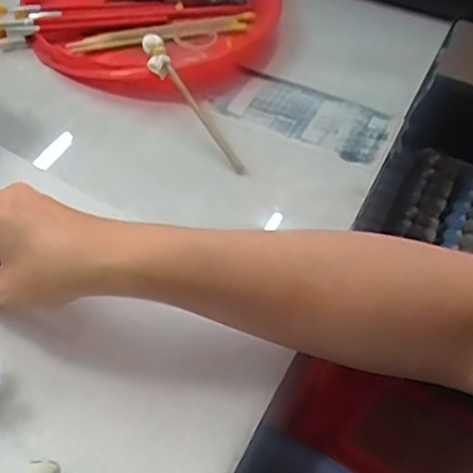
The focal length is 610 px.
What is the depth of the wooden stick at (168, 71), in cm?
49.4
